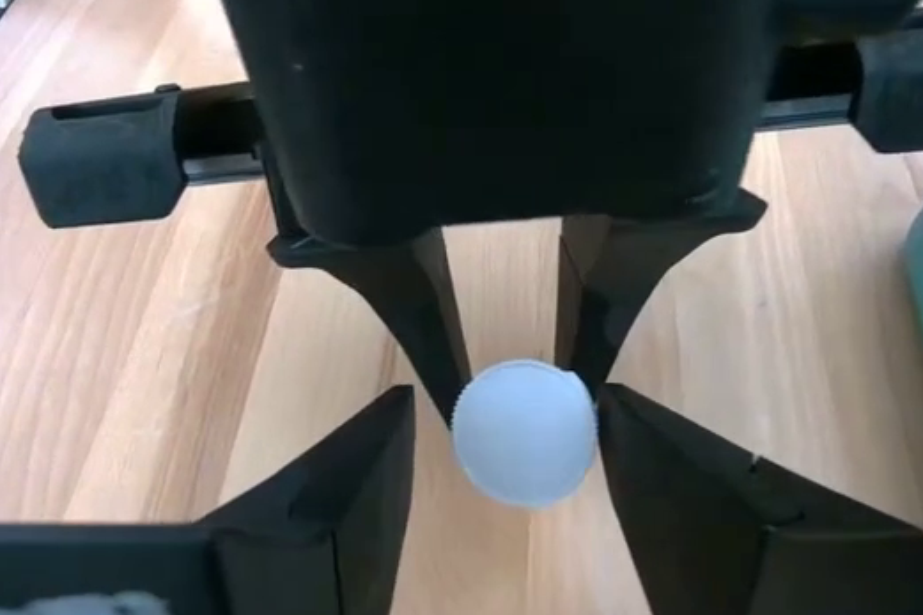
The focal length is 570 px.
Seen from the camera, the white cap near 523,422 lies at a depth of 10 centimeters.
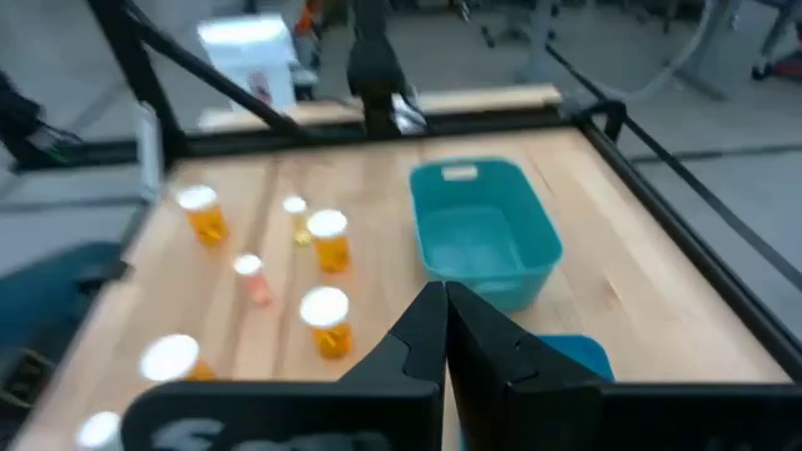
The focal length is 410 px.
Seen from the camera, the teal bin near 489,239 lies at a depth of 53 centimeters.
